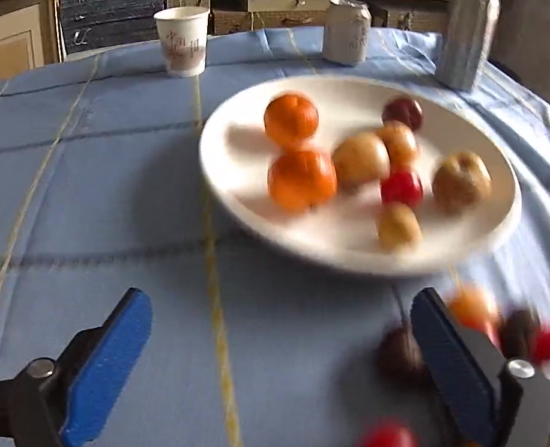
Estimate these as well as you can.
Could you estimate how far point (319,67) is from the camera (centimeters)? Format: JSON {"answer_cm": 47.1}
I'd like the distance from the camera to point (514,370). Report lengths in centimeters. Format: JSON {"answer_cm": 6.7}
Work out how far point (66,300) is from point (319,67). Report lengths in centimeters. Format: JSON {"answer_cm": 42.1}
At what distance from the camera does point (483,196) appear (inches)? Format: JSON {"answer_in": 9.4}
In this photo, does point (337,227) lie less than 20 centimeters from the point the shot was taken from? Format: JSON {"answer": false}
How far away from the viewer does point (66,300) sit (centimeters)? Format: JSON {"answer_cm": 20.3}
